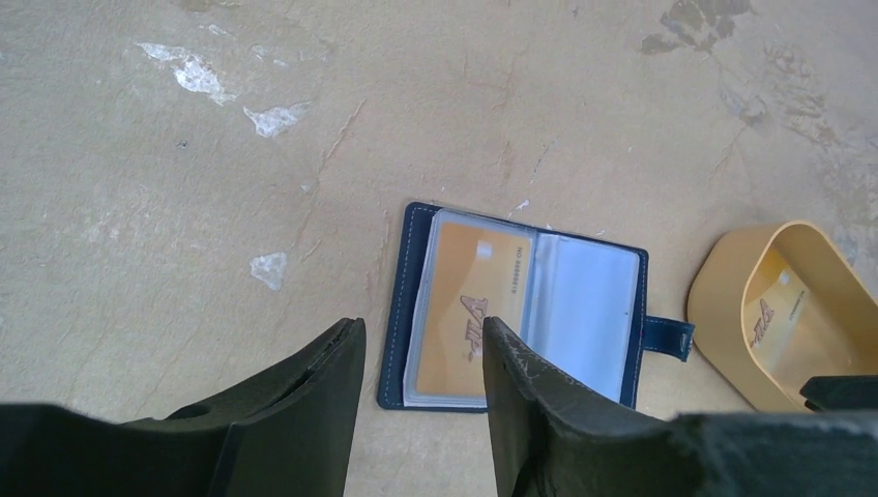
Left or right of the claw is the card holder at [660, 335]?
Right.
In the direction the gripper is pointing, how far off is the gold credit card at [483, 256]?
2.8 inches.
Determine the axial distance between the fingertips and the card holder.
2.5 inches.
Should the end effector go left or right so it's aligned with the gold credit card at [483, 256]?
Right.
